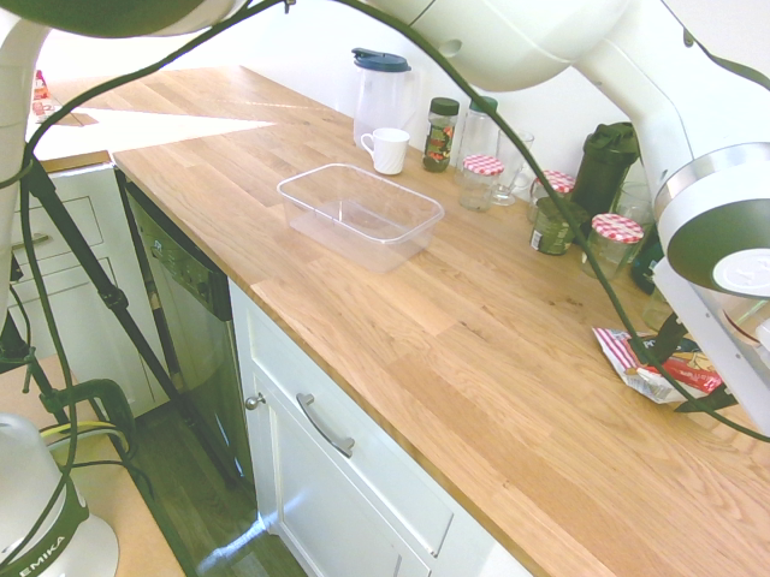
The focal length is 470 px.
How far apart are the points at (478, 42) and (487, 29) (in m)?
0.008
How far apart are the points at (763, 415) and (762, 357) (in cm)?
5.1
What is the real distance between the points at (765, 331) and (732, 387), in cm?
9.0
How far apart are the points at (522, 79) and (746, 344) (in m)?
0.344
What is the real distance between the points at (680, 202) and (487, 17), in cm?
20.0
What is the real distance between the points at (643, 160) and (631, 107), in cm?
4.5
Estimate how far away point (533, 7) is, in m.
0.192
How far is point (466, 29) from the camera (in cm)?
20.5
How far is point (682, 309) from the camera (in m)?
0.474
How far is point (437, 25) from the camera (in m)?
0.209
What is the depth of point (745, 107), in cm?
32.0
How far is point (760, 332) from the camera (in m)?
0.369
